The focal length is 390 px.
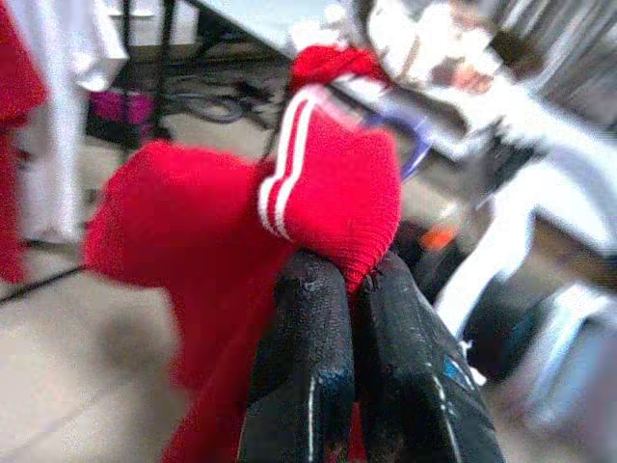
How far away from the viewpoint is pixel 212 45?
3.145ft

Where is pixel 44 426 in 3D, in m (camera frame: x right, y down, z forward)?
(-0.527, 0.388, 0.770)

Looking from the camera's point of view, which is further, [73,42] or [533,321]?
[73,42]

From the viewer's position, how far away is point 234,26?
29.37 inches

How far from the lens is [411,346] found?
61mm

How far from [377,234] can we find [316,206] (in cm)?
1.4

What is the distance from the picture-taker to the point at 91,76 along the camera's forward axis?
66.2 cm

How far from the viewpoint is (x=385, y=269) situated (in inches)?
2.95

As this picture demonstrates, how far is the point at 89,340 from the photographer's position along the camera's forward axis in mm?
898

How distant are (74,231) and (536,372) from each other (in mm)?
944

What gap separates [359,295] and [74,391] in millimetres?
963

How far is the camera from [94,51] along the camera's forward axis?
637mm

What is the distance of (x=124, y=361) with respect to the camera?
890 millimetres

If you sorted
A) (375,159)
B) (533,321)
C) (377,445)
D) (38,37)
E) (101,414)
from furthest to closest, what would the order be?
(101,414) > (38,37) > (533,321) > (375,159) > (377,445)

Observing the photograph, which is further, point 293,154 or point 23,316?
point 23,316

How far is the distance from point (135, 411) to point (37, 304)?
35.4 cm

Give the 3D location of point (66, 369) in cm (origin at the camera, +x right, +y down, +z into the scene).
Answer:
(-53.2, 30.2, 84.3)

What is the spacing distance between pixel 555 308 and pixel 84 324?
100.8cm

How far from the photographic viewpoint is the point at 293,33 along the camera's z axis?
2.353ft

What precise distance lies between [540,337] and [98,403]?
0.915 metres

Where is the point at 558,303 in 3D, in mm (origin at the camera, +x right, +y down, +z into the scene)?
(101, 30, 158)

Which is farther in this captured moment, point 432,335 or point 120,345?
point 120,345

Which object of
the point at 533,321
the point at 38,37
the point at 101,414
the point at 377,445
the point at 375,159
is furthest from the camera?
the point at 101,414
